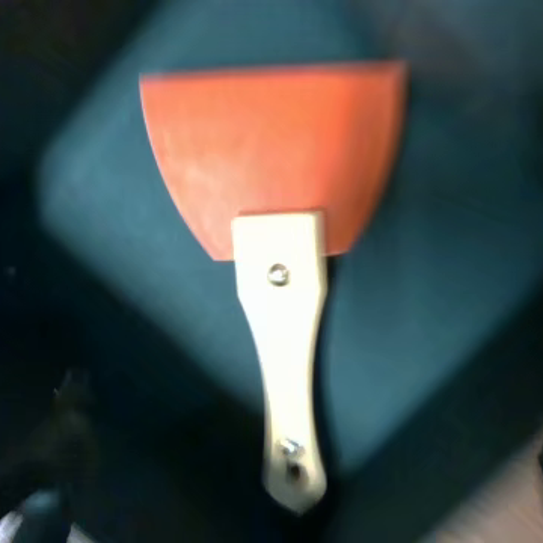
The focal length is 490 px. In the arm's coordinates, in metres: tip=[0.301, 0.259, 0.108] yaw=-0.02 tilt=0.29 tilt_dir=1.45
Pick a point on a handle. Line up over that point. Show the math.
Handle: at (279, 261)
Going straight down, the gripper lands at: (304, 322)
Offset right in the picture ≈ -0.010 m
Offset up in the picture ≈ 0.024 m
Picture right, in the arm's axes = (cos(yaw), sin(yaw)) = (cos(-0.02), sin(-0.02)) = (1.000, -0.020)
Picture up, in the arm's axes = (-sin(yaw), cos(yaw)) = (0.020, 1.000)
Move = offset right × picture right + offset up × picture up = -0.010 × (1.000, -0.020) + 0.024 × (0.020, 1.000) = (-0.010, 0.024) m
New position = tip + move = (0.301, 0.259) + (-0.010, 0.024) = (0.291, 0.283) m
Distance to move = √((-0.010)² + 0.024²) = 0.026 m
Already lined up (within 0.02 m)? 0.026 ≥ 0.02, so no
